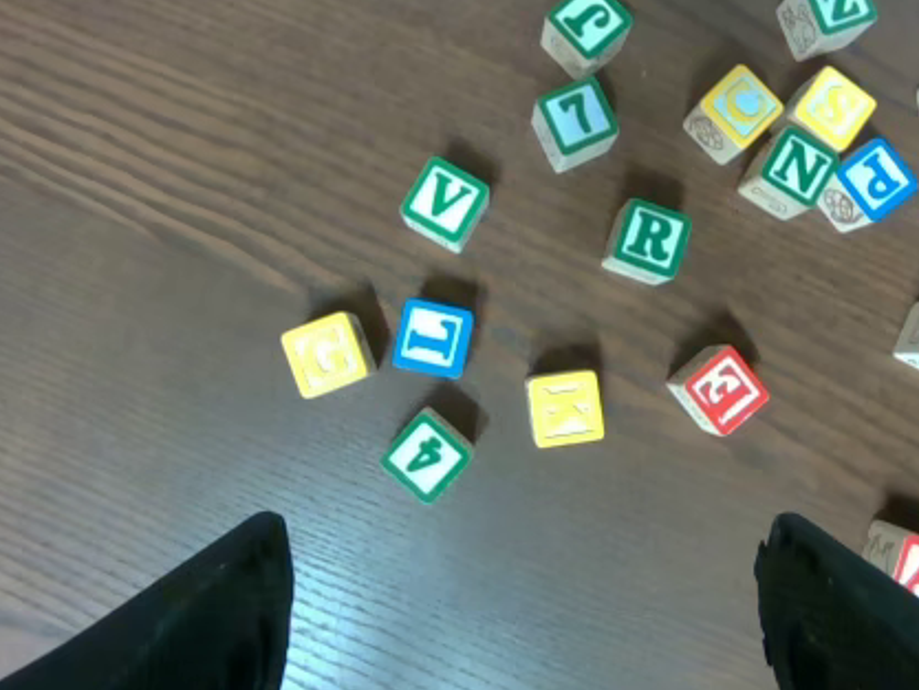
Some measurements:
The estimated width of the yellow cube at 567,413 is 30mm.
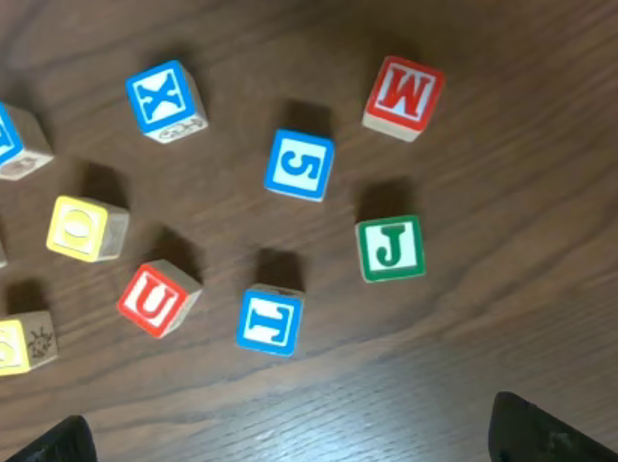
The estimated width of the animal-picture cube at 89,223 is 39mm.
